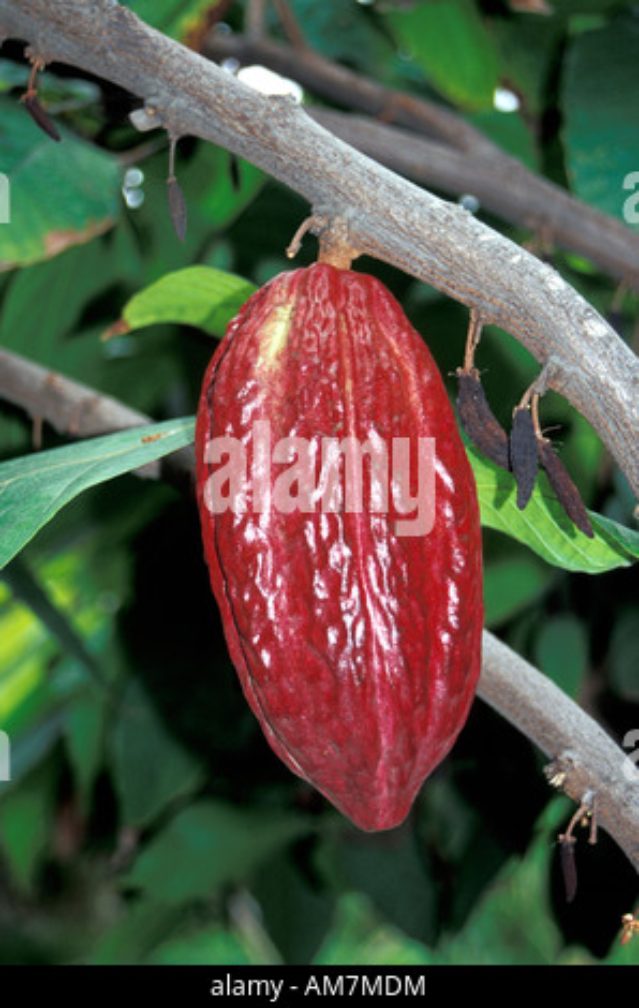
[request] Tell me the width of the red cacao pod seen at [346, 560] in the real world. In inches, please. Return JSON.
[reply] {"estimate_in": 3.3}
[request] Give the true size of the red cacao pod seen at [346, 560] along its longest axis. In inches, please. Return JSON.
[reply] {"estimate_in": 6.9}
